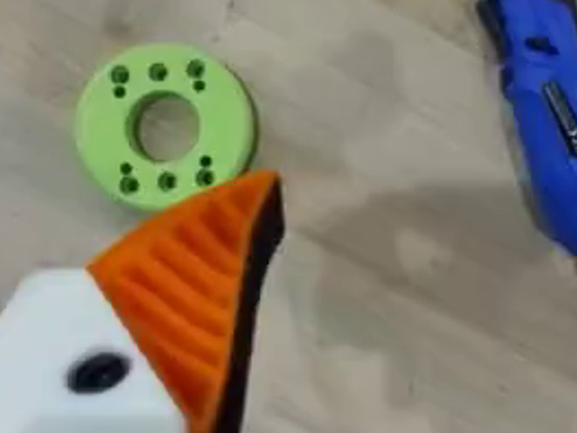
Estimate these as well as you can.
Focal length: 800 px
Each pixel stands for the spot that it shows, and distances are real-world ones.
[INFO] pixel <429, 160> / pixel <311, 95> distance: 3.1 in.
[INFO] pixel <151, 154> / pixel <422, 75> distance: 6.2 in.
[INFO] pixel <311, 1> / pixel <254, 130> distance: 3.2 in.
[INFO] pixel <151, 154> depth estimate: 18.2 in.
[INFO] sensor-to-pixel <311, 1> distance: 18.1 in.
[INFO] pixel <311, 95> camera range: 18.2 in.
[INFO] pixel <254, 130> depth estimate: 17.7 in.
